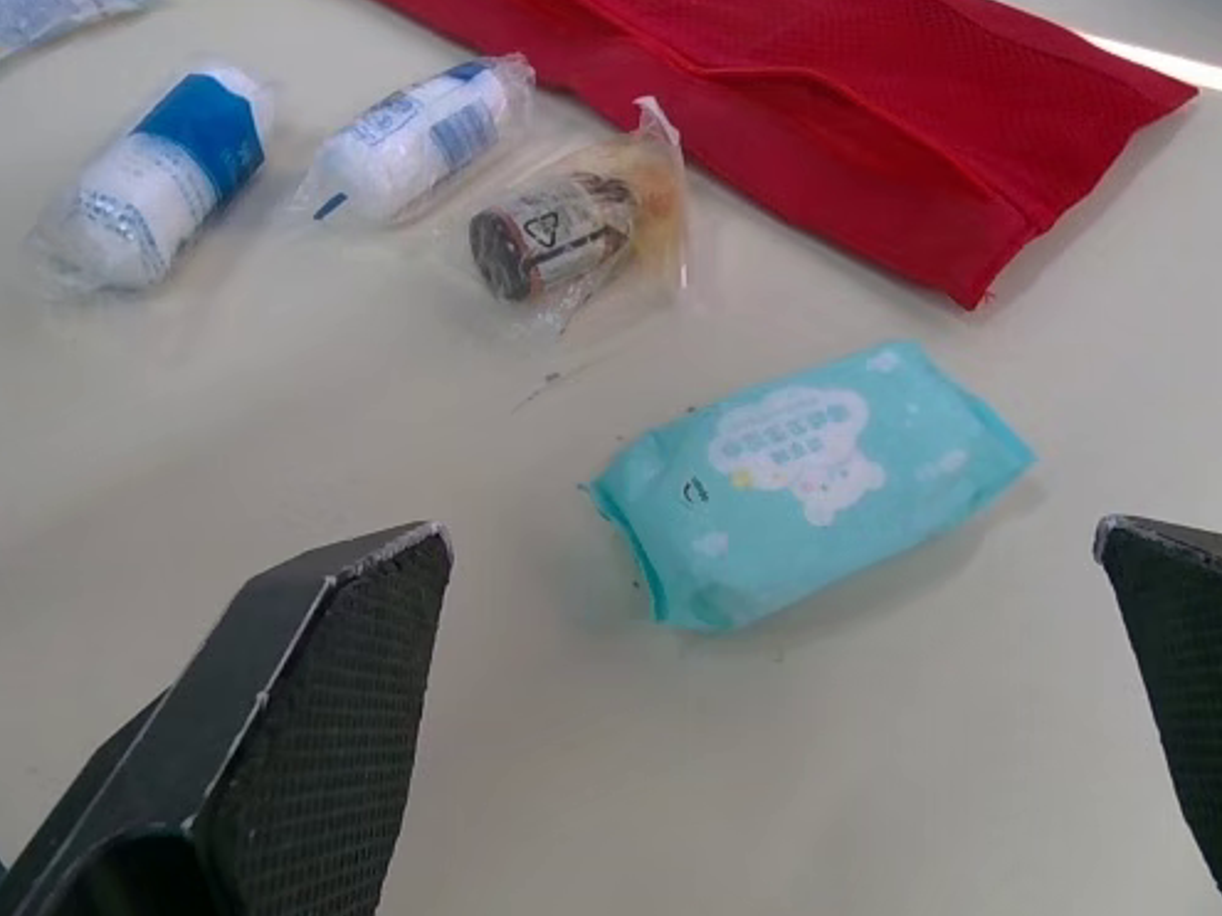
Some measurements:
Edge to edge, how wide is the wipes pack, in mm? Return JSON. -> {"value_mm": 49}
